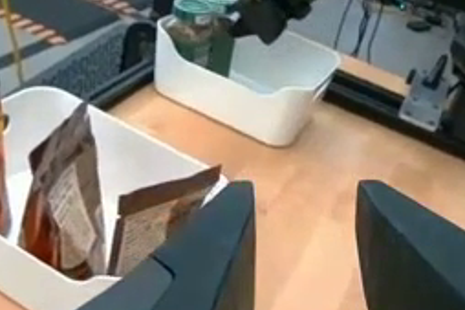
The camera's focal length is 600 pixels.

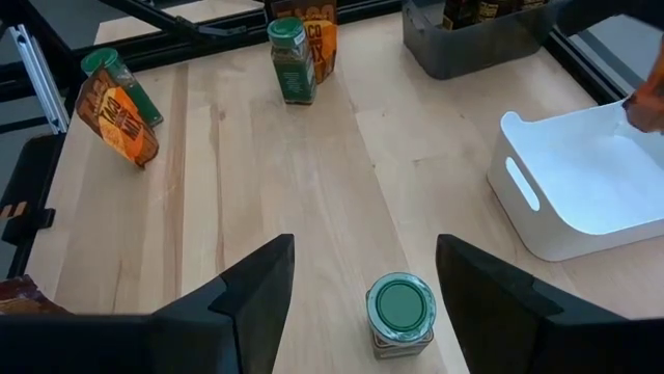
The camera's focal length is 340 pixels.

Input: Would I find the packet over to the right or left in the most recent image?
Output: left
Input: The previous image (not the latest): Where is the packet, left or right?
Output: left
